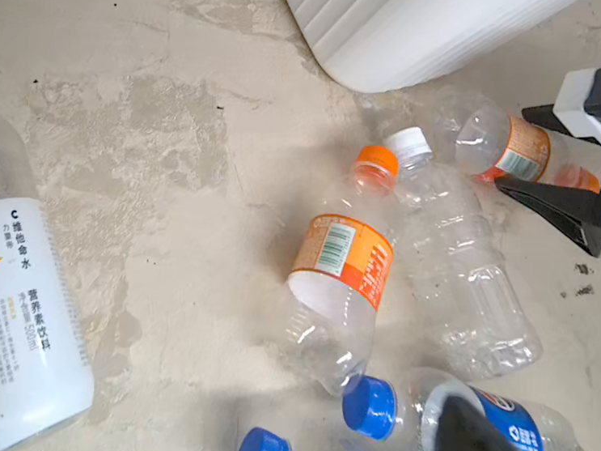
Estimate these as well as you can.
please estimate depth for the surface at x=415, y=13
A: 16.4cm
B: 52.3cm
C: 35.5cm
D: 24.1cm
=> C: 35.5cm
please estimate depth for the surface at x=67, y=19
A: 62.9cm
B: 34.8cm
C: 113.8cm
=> B: 34.8cm
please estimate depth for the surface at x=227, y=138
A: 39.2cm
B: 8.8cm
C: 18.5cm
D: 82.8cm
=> A: 39.2cm
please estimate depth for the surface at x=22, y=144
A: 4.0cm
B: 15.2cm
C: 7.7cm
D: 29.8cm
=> D: 29.8cm
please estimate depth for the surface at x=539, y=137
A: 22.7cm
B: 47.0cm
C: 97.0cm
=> B: 47.0cm
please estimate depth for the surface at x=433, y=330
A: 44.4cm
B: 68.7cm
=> A: 44.4cm
